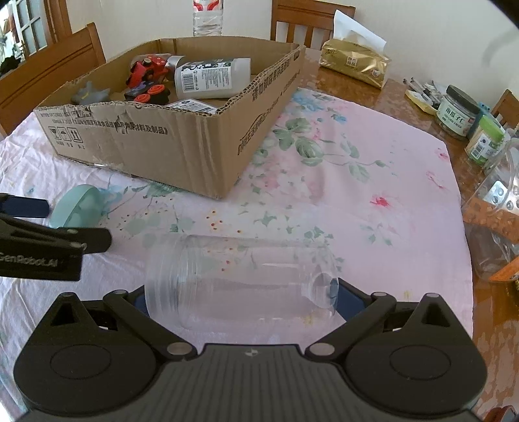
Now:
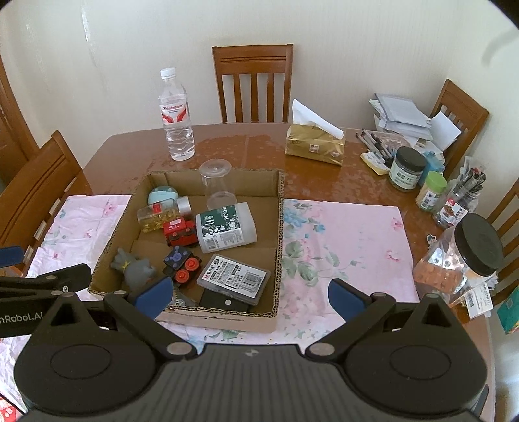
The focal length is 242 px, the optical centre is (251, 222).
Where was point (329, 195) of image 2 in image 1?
[360, 102]
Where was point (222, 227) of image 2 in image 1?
[208, 64]
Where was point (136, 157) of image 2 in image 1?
hidden
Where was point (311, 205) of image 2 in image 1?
[335, 100]
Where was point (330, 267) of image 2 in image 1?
[344, 155]
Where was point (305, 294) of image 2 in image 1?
[297, 170]
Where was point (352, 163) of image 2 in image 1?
[395, 93]
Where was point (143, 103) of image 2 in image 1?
hidden
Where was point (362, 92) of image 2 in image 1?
[419, 75]
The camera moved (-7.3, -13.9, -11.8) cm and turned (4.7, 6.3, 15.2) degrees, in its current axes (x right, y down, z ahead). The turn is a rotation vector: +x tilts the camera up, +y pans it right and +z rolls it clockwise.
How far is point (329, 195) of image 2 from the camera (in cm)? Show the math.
Match in image 1: (360, 102)
Lens distortion: too large to triangulate
Depth by eye ≈ 46.0 cm
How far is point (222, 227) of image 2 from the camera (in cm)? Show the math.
Match in image 1: (208, 64)
Lens distortion: too large to triangulate
Depth by eye ≈ 34.1 cm
